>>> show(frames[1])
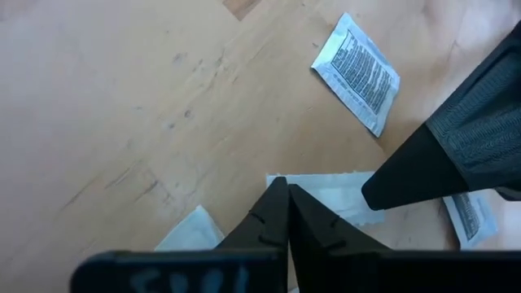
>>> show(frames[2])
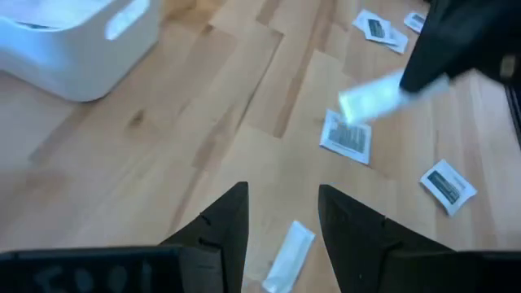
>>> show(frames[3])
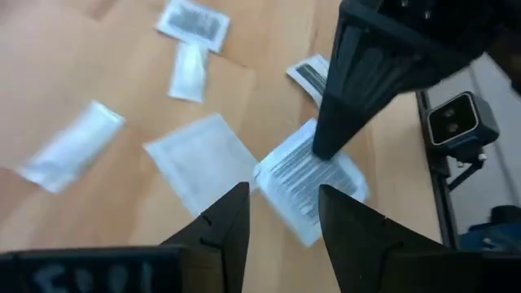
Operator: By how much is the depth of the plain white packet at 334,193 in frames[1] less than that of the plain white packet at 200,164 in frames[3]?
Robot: 5.1 centimetres
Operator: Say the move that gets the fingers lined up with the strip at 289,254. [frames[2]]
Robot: right 1.1 centimetres, down 9.7 centimetres
